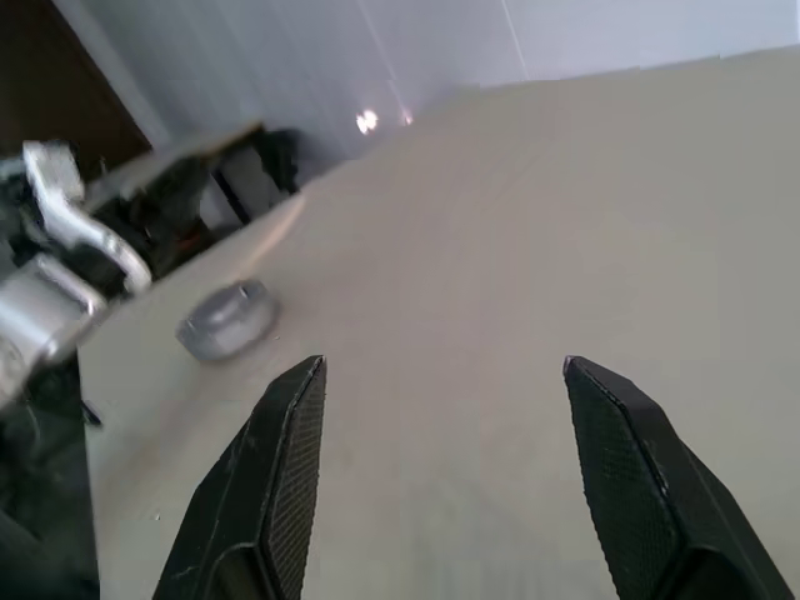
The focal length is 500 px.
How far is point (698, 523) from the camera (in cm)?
6.3
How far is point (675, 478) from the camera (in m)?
0.069
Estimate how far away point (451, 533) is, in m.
0.223
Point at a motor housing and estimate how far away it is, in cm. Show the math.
Position in the image: (226, 321)
Opposite edges: (188, 349), (269, 293)
Size in the image = √((269 - 188)² + (349 - 293)²) = 98 px
True size ≈ 9.2 cm
Depth = focal length · true size / size in the image = 500 · 9.2 / 98 = 46.9 cm
